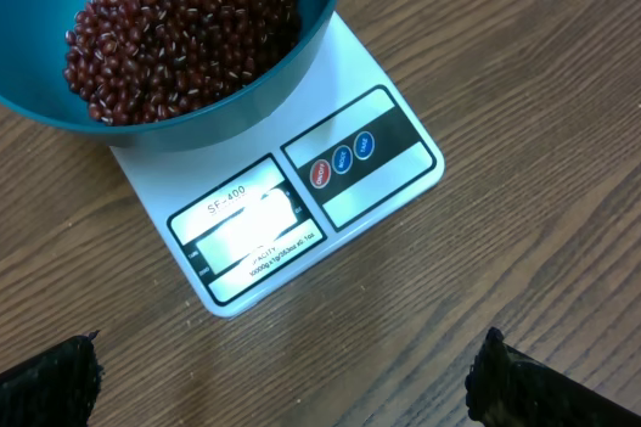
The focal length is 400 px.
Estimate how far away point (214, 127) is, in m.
0.151
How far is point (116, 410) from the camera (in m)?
0.212
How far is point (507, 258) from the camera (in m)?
0.216
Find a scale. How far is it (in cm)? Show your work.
Location: (259, 201)
Opposite edges: (163, 239), (398, 92)
Size in the image = sqrt((398 - 163)^2 + (239 - 92)^2) = 277 px
Physical size: about 15.2 cm
Depth = focal length * physical size / size in the image = 400 * 15.2 / 277 = 21.9 cm
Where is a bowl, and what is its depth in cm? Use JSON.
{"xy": [3, 35], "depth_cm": 17.4}
